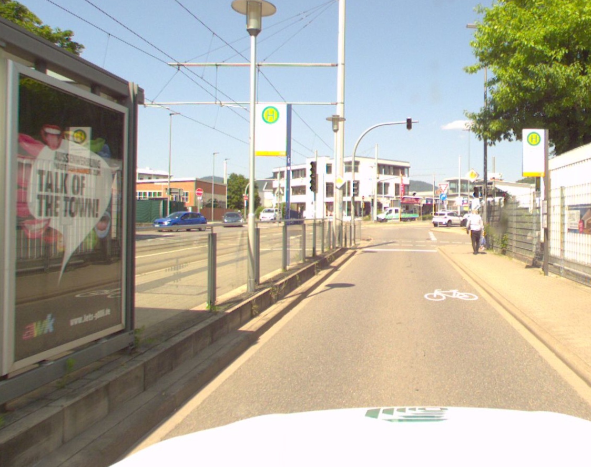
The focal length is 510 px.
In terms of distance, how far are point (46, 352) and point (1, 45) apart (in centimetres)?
189

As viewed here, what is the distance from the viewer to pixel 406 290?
32.9 feet

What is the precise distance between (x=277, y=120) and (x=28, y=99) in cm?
849

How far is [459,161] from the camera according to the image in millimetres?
68626

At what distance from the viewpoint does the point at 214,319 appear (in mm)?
6154

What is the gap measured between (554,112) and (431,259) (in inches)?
243

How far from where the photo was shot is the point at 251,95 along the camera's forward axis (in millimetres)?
8078

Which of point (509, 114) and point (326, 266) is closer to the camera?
point (326, 266)

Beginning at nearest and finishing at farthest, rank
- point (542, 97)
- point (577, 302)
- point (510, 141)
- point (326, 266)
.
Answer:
point (577, 302)
point (326, 266)
point (542, 97)
point (510, 141)

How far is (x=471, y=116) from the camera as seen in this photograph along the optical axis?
59.7 ft

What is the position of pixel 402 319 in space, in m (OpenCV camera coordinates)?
(1.59, 1.22, 7.21)

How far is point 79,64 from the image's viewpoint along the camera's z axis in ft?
13.2

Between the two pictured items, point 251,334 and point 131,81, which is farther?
point 251,334

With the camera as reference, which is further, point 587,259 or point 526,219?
point 526,219

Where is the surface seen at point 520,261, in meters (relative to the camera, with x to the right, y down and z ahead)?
(6.78, 0.84, 14.28)

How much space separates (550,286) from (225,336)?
6.42 m

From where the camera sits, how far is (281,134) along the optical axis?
11.7 meters

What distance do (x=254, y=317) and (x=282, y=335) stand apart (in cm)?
77

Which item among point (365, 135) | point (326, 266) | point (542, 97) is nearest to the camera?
point (326, 266)

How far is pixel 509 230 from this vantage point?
1659cm

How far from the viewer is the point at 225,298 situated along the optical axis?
7359 millimetres

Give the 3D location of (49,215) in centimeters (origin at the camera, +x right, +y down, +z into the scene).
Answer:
(-156, -13, 380)

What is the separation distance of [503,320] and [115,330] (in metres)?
4.93
